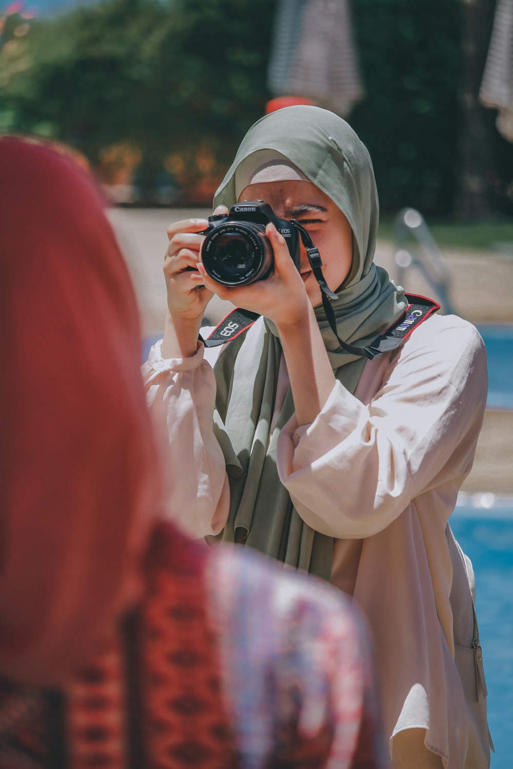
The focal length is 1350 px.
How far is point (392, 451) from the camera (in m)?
1.717
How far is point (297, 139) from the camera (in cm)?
183.7
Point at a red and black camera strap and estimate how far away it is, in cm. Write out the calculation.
Location: (368, 351)
Edges: (200, 338), (428, 317)
Apparent span = √((428 - 200)² + (338 - 317)²) = 229 px
True span ≈ 32.3 cm
Distance = focal length × true span / apparent span = 1350 × 32.3 / 229 = 190.4 cm
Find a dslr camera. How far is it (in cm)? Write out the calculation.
Location: (244, 244)
Edges: (203, 265), (291, 221)
Apparent span = √((291 - 203)² + (265 - 221)²) = 98 px
True span ≈ 12.8 cm
Distance = focal length × true span / apparent span = 1350 × 12.8 / 98 = 176.3 cm
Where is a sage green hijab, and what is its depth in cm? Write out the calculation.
Location: (263, 352)
Edges: (263, 552), (333, 114)
Apparent span = √((333 - 263)² + (552 - 114)²) = 444 px
True span ≈ 62.1 cm
Distance = focal length × true span / apparent span = 1350 × 62.1 / 444 = 188.8 cm
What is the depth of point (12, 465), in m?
1.129
